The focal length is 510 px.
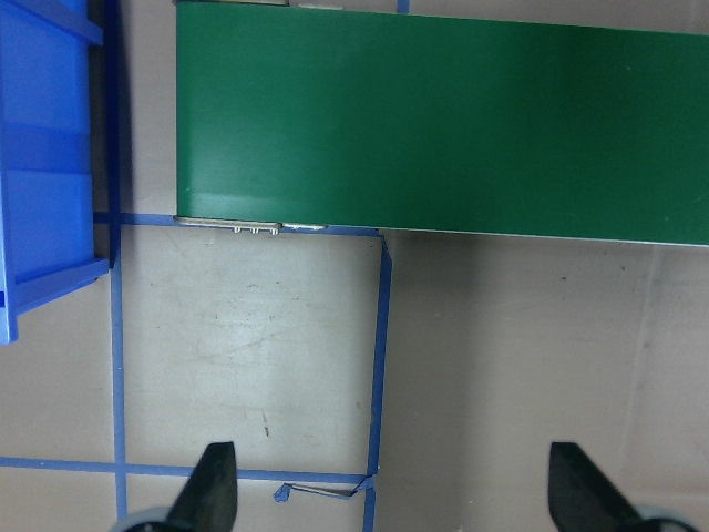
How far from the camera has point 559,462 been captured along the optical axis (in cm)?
13.7

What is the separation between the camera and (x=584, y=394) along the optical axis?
48.3cm

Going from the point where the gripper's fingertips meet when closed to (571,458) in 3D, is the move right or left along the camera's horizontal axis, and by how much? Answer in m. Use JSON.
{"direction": "right", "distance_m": 0.043}

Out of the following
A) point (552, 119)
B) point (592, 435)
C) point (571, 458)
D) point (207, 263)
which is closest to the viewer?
point (571, 458)

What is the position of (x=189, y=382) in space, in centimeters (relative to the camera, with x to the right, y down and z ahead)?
(-15.5, 10.7, 47.7)

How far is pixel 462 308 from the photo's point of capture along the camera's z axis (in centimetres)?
46.8

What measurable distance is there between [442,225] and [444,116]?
0.079 meters

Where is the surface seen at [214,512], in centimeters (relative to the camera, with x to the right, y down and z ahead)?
(-3.5, 5.9, 12.4)

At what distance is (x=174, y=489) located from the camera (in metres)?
0.496

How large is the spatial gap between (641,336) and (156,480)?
478 millimetres

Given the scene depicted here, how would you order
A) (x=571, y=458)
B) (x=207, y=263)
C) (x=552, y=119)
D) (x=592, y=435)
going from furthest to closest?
1. (x=592, y=435)
2. (x=207, y=263)
3. (x=552, y=119)
4. (x=571, y=458)

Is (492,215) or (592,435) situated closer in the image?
(492,215)

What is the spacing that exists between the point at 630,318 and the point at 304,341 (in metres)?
0.301

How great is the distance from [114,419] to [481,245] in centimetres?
37.7

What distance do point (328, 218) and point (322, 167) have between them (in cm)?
3.7

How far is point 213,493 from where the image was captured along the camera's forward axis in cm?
12.3

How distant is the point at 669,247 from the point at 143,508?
1.808 ft

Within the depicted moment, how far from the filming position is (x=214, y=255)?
1.500ft

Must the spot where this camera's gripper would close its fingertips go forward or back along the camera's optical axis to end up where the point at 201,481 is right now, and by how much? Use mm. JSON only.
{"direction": "back", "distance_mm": 38}

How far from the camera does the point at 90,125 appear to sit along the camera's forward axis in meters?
0.433

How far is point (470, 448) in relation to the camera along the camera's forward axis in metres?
0.491

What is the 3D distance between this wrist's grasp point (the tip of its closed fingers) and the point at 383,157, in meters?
0.257

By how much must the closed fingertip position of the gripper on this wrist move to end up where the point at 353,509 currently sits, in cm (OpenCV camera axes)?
(-1.6, 17.8, 34.0)

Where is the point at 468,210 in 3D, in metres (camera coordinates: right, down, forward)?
(0.082, -0.043, 0.382)

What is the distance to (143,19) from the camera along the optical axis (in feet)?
1.386

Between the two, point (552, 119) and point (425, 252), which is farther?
point (425, 252)
